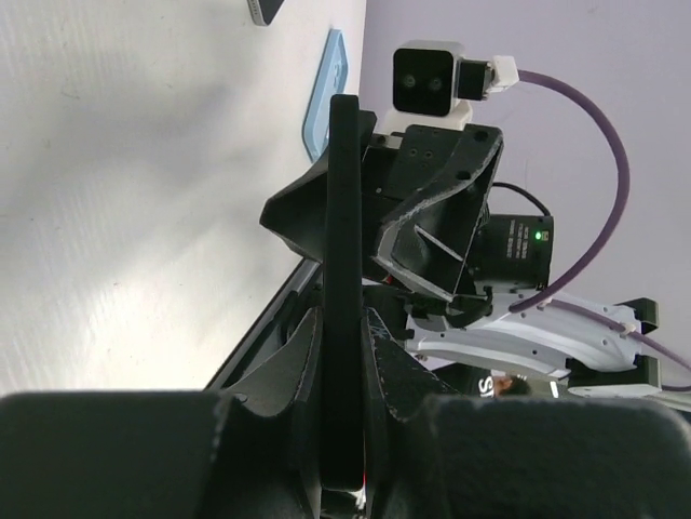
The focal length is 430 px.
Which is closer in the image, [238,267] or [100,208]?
[100,208]

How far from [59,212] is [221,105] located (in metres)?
0.14

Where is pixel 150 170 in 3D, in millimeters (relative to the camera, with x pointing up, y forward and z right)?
(51, 226, -106)

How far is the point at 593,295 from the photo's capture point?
798mm

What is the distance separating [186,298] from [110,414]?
10.54 inches

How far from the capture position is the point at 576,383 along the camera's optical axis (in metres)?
0.48

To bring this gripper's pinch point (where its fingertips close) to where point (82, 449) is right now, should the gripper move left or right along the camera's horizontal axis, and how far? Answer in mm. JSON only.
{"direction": "left", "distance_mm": 18}

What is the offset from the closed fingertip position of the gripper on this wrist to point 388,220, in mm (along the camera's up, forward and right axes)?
(37, 30, 19)

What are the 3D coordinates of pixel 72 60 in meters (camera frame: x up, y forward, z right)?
(0.082, 0.168, -0.110)

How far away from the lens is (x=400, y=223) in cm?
18.4

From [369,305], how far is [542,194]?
0.41 m

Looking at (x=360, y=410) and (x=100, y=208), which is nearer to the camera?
(x=360, y=410)

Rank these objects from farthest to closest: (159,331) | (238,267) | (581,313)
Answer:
(581,313) > (238,267) > (159,331)

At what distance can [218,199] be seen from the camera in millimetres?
304

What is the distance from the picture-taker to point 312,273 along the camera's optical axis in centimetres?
58.2

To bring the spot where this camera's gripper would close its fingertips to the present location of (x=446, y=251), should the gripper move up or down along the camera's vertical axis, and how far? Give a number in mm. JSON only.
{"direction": "up", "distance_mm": 25}

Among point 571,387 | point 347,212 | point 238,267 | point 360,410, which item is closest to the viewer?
point 360,410

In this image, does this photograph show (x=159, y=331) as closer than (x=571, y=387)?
Yes

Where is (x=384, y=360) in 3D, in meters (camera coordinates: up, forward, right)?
(-0.021, 0.095, 0.008)

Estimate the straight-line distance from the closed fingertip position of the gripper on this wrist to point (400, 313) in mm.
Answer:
391

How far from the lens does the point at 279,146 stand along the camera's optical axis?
39.7cm

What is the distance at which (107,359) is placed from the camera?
0.22m

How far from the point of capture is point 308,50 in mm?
429

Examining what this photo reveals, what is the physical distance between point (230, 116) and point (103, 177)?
0.13 m

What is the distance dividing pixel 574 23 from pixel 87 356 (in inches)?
29.25

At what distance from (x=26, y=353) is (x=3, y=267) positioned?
0.04 meters

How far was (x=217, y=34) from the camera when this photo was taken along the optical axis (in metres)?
0.27
